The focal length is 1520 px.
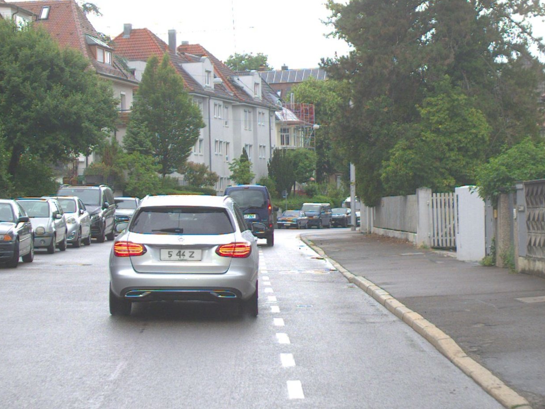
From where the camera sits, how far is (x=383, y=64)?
4339cm

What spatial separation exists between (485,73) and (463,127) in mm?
4139

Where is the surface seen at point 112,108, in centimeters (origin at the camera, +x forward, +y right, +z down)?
(6586, -693, -415)

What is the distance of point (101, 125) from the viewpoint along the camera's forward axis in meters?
64.1

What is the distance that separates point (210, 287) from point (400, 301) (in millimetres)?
3968

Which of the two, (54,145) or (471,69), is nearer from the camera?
(471,69)

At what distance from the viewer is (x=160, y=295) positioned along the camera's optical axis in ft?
55.1

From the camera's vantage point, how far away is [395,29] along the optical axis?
43.5m

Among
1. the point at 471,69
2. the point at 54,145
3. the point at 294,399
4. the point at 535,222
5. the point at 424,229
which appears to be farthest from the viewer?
the point at 54,145

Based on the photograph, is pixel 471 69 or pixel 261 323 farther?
pixel 471 69

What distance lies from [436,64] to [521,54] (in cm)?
427

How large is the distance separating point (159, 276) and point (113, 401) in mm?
5717

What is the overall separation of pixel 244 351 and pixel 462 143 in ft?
93.5

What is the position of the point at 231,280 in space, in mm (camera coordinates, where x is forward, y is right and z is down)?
(16828, -450, 834)

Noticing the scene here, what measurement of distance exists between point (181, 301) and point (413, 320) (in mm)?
2819

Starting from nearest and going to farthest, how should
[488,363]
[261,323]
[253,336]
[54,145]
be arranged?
[488,363]
[253,336]
[261,323]
[54,145]

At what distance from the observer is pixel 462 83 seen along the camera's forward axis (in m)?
41.7

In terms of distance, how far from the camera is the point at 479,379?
12400 millimetres

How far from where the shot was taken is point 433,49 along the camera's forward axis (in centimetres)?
4282

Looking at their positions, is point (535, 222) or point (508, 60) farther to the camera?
point (508, 60)

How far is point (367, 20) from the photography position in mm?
43712

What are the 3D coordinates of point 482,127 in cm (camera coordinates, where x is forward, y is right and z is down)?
(4234, 583, -213)

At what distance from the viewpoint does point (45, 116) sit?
207 ft
